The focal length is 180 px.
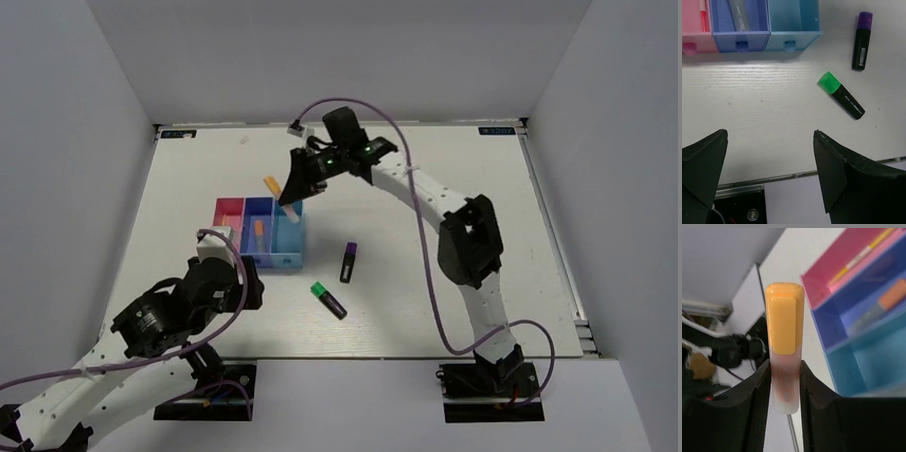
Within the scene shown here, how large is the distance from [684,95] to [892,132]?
391mm

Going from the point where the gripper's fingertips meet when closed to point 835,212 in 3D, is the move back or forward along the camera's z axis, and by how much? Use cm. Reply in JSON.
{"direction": "back", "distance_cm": 5.3}

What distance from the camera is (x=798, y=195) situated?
0.328 meters

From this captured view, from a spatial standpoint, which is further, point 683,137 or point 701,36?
point 683,137

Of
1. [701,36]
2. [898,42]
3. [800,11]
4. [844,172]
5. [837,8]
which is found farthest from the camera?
[898,42]

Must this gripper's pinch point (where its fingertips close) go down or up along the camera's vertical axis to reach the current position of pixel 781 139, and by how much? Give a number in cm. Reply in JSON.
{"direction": "down", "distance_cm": 3.0}

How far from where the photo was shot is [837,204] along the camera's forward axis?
92 mm

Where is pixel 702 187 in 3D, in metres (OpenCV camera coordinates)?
(-0.051, 0.043, 0.097)

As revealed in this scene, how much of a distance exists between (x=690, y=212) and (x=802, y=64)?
0.288m

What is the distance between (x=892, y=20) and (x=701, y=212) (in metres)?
0.445

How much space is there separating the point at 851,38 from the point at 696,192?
360 mm

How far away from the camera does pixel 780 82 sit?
31.9cm

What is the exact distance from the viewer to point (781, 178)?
0.321 m

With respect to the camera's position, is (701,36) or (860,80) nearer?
(701,36)

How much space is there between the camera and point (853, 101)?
0.343 metres

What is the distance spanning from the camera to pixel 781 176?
0.321 meters

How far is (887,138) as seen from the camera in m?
0.381

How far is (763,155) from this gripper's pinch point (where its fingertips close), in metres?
0.176

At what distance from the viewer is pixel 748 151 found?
305 mm

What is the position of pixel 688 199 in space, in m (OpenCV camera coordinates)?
(-0.050, 0.042, 0.082)

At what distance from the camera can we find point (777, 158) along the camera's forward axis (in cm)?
31.9

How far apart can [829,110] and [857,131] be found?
71 mm

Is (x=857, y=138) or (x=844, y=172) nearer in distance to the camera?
(x=844, y=172)

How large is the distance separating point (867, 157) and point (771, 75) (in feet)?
0.789

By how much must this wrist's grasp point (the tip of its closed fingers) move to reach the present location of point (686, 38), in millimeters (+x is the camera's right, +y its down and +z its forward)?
(-117, -112, 73)

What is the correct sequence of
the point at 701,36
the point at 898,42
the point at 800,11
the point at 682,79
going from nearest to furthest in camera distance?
1. the point at 701,36
2. the point at 682,79
3. the point at 800,11
4. the point at 898,42

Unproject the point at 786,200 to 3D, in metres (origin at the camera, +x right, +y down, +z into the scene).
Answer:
(-0.013, 0.156, 0.322)
